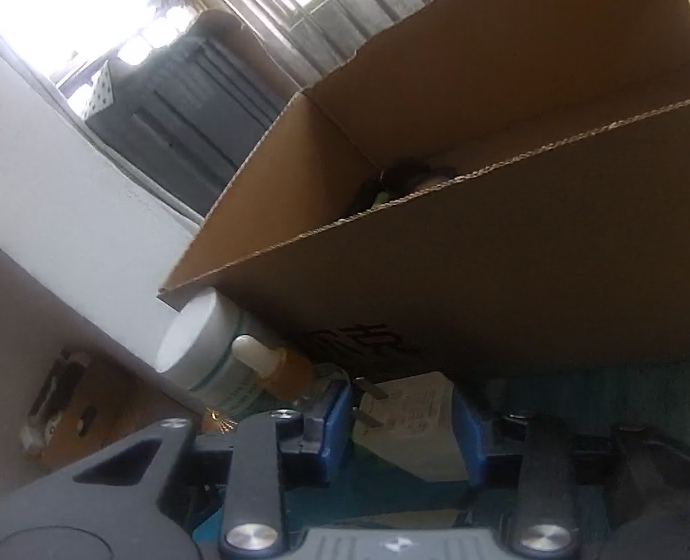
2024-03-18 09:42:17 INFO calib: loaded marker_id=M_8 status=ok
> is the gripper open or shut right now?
the gripper is open, with a gap between its blue-tipped jaws.
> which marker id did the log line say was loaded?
the log line says the marker id is M_8.
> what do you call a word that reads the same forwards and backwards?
a palindrome
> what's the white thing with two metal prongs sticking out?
it's a white plug-in power adapter.
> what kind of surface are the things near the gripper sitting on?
a teal or blue-green surface
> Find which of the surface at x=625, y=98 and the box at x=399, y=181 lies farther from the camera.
The farther one is the box at x=399, y=181.
